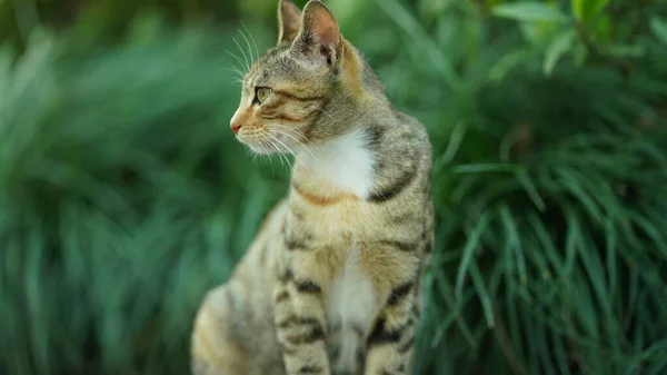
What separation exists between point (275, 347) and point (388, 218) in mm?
590

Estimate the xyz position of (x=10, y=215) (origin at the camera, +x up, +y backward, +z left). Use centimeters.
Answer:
(-12, -359, 135)

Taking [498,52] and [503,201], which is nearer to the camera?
[503,201]

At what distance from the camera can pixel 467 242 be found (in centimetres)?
301

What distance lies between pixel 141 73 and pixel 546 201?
7.37 feet

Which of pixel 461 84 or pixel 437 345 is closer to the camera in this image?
pixel 437 345

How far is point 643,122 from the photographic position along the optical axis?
3309mm

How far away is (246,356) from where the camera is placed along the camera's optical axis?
2426 mm

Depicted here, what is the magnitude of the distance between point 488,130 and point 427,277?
82 cm

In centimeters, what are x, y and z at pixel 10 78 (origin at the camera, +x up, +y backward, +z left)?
(54, -427, 161)

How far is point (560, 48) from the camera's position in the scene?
2.72 m

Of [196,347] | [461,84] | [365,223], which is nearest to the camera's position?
[365,223]

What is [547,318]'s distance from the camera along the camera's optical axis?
283cm

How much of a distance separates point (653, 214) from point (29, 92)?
2866mm

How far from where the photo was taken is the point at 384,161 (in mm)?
2014

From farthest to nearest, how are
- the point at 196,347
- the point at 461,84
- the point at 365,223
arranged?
1. the point at 461,84
2. the point at 196,347
3. the point at 365,223

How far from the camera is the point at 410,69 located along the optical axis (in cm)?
373

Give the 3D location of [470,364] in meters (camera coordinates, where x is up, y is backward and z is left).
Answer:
(-0.62, -3.01, -0.48)

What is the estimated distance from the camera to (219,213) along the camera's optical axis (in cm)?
359

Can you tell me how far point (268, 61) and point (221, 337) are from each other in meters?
0.89

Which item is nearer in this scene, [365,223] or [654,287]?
[365,223]

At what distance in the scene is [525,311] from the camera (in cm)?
292

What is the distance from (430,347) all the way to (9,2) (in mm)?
3918
